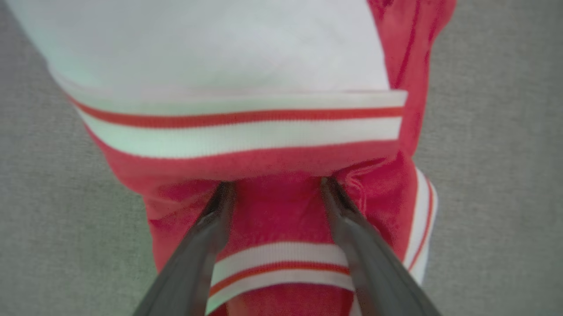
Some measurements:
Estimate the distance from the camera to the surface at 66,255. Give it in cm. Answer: 12.9 cm
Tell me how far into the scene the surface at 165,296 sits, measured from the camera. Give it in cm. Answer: 5.4 cm
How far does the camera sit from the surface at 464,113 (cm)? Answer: 12.5 cm
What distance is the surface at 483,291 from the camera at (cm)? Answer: 12.0 cm
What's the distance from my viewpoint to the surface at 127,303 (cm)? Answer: 12.5 cm
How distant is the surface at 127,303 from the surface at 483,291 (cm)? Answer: 21.4 cm
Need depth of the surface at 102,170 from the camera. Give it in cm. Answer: 13.1 cm
